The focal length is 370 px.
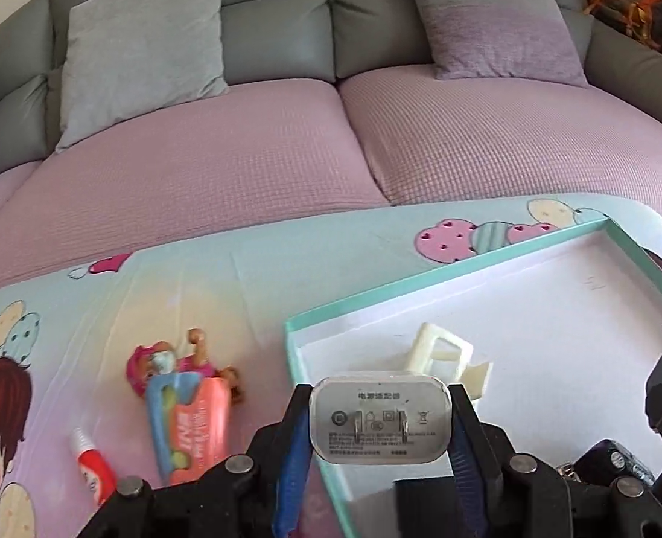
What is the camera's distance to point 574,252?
26.8 cm

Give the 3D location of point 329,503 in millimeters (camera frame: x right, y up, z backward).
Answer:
(-4, -126, -172)

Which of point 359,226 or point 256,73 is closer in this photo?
point 359,226

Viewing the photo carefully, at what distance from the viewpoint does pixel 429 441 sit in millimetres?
94

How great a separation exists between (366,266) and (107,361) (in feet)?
0.73

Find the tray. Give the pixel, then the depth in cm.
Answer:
[559, 317], 23.2 cm

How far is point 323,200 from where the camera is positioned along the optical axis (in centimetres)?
40.0

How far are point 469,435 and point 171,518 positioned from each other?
0.246ft

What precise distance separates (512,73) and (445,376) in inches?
28.67

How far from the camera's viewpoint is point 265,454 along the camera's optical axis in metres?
0.08

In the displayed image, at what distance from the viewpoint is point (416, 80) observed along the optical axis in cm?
64.9

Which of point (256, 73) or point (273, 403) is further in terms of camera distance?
point (256, 73)

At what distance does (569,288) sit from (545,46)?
698 mm

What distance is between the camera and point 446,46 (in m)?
0.62

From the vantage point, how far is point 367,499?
17.0 centimetres

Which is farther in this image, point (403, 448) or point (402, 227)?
point (402, 227)

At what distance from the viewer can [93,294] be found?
0.30 meters

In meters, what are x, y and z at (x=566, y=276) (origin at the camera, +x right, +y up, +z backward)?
(0.190, -0.003, -0.257)
